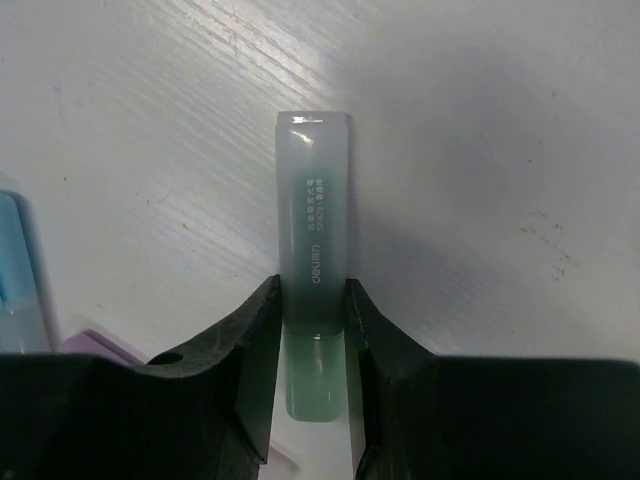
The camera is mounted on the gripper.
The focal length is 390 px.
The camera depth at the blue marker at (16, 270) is 0.15m.
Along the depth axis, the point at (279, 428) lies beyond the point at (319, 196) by 0.04m.
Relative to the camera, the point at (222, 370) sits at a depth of 0.07m.
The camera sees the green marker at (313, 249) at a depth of 0.14m.
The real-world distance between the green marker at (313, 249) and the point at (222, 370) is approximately 0.07m.
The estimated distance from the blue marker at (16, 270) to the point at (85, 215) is 0.04m.
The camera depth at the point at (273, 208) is 0.14m.
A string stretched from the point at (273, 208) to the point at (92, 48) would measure 0.08m.
